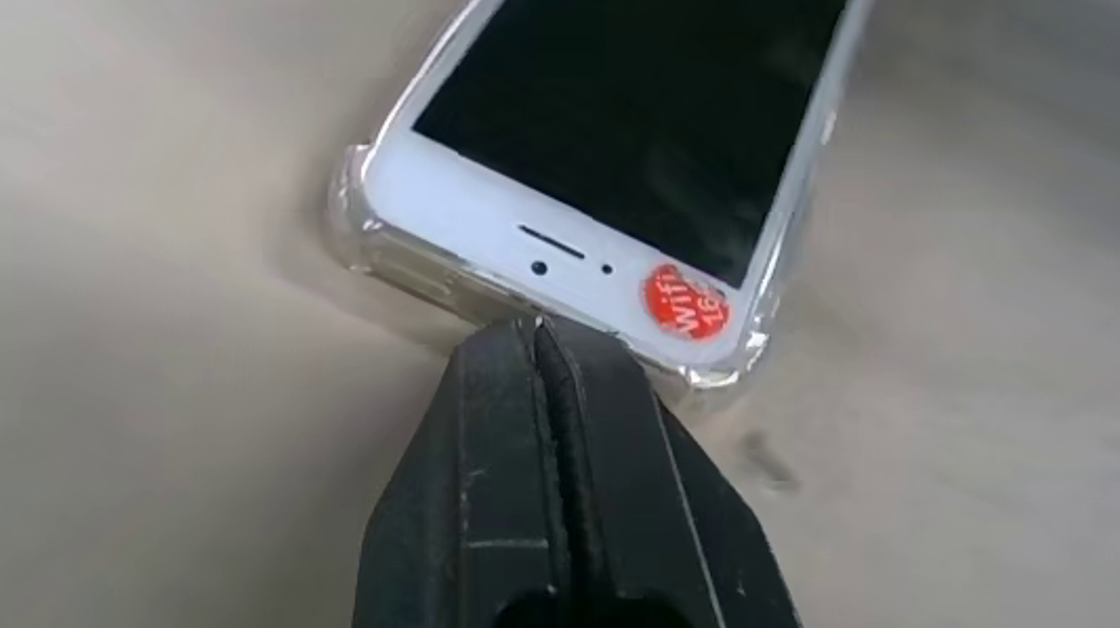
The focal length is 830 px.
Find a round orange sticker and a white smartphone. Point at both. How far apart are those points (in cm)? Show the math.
Round orange sticker: pixel (683, 307), depth ≈ 10.9 cm
White smartphone: pixel (614, 122), depth ≈ 12.1 cm
Gap in the image plane ≈ 2.8 cm
Depth gap = 12.1 − 10.9 = 1.2 cm
Straight-line distance = √(gap in the image plane² + depth gap²) = √(2.8² + 1.2²) = 3.0 cm
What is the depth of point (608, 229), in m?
0.113
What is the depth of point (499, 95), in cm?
12.0
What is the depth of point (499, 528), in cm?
6.1
